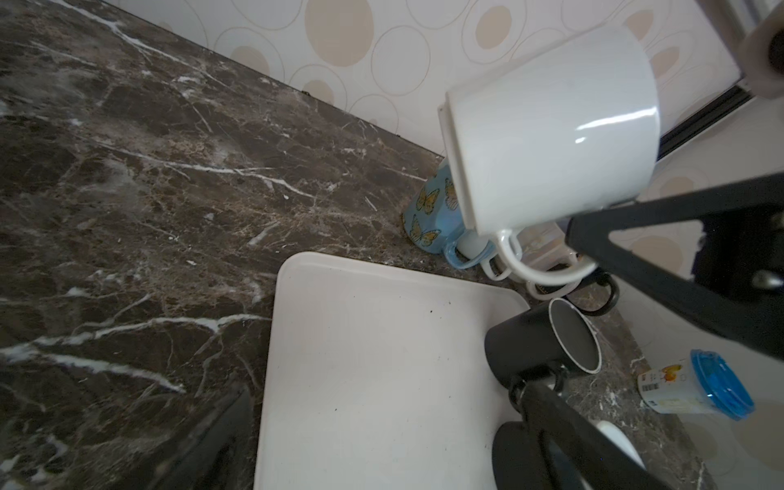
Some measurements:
Q: With two side-by-side cameras at this spot, which would have the bigger pixel offset between views: the blue mug at 434,227 or the white mug at 551,126?
A: The white mug.
Q: Would you be wrong to say the black mug at 545,342 is in neither the centre nor the right of the picture?
A: Yes.
Q: Which answer, left or right, is the true side of the gripper where the black mug at 545,342 sits in the camera view?
A: Right.
